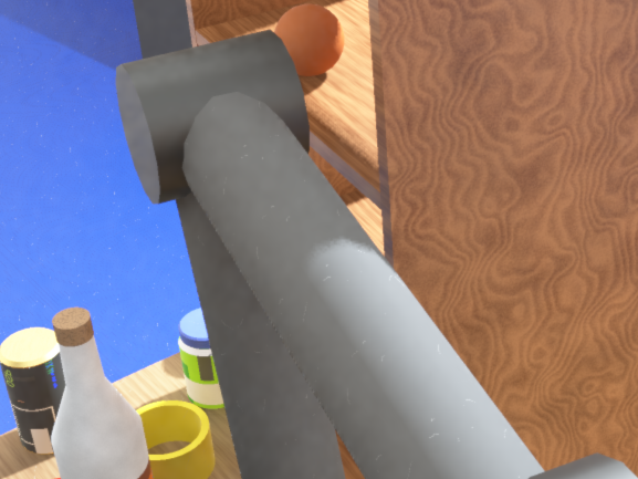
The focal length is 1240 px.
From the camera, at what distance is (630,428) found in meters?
1.038

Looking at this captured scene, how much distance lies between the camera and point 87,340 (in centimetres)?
97.4

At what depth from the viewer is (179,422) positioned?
4.218 ft

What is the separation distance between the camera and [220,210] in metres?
0.744

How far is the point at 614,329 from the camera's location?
38.29 inches

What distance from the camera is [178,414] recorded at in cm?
128.0

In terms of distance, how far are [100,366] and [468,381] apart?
1.503 feet

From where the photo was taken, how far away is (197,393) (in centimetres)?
132.7

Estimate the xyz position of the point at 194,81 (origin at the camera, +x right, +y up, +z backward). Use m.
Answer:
(-0.080, 0.101, -0.793)

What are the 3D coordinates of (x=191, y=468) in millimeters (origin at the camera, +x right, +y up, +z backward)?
(-125, -226, -1223)

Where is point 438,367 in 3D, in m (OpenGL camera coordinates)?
(0.059, -0.063, -0.611)

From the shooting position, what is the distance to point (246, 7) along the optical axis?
3.673 ft

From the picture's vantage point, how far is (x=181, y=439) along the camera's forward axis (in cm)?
129.9

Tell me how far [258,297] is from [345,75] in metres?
0.332
